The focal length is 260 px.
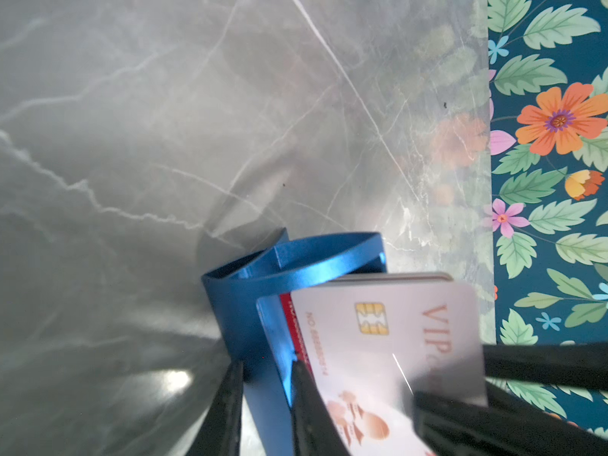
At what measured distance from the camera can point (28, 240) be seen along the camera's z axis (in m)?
0.05

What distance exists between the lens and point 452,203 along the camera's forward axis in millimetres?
274

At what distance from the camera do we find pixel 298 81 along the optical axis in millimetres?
118

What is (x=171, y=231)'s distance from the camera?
77mm

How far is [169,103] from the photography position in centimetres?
7.6

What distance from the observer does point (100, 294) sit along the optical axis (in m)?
0.06

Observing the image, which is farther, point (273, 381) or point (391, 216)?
point (391, 216)

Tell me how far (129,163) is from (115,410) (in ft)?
0.22

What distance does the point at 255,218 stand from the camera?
0.10 metres

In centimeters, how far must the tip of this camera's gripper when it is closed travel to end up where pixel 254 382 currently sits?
0.9

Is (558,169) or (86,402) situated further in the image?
(558,169)

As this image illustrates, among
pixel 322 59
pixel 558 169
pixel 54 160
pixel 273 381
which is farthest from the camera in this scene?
pixel 558 169

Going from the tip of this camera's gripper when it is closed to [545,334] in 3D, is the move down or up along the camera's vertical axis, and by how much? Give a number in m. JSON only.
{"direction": "down", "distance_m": 0.117}

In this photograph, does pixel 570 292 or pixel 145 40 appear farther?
pixel 570 292

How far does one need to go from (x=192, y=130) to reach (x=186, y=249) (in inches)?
1.48

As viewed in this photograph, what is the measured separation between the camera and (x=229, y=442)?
59 millimetres

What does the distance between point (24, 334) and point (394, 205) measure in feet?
0.62

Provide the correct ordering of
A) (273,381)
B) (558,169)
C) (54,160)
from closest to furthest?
1. (54,160)
2. (273,381)
3. (558,169)

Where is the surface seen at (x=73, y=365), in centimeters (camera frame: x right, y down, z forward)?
(-6.0, 3.4, 5.9)

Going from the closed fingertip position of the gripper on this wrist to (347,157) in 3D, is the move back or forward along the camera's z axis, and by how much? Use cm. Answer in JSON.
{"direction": "forward", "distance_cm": 5.3}

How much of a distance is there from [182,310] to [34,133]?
0.06 m

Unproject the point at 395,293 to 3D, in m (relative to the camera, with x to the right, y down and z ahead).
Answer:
(0.025, 0.017, 0.076)

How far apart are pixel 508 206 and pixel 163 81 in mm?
552

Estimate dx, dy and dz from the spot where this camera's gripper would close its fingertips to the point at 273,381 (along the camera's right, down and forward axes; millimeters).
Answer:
(4, -6, -12)

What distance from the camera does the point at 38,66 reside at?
0.175 feet

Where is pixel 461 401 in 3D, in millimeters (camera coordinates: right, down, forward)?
(45, 47, 80)

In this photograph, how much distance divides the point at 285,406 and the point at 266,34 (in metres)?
0.13
